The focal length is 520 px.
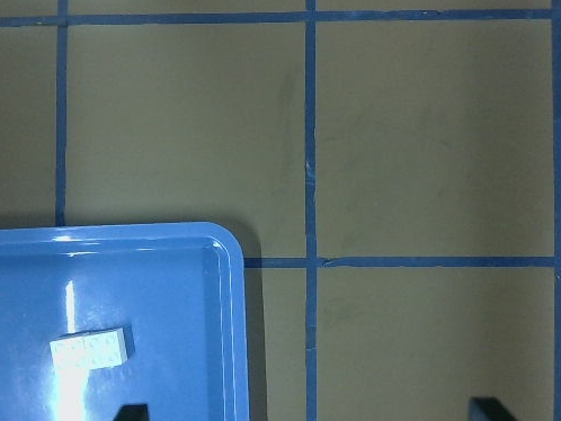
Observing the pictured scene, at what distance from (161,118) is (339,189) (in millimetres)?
186

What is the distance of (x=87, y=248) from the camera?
0.497m

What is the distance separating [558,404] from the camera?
503mm

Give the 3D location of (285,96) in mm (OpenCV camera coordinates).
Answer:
(5, -110, 509)

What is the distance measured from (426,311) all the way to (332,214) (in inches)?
5.08

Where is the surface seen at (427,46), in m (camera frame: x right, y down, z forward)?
(0.141, -0.157, 0.511)

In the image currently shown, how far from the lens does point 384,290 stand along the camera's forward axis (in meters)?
0.505

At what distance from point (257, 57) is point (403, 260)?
0.241m

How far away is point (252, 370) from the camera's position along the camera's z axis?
0.502 m

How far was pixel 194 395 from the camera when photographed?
500mm

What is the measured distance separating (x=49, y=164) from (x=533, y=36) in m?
0.484

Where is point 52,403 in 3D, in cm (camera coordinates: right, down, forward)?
(-22.2, 18.8, 49.9)

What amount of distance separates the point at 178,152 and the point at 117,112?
0.234 feet

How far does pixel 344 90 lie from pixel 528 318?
0.922 feet

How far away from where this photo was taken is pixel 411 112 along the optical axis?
0.509 metres

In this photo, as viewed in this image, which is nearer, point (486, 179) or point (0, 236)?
point (0, 236)

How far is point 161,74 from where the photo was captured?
51.0 cm

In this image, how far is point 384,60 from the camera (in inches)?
20.10

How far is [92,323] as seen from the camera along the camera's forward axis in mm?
502
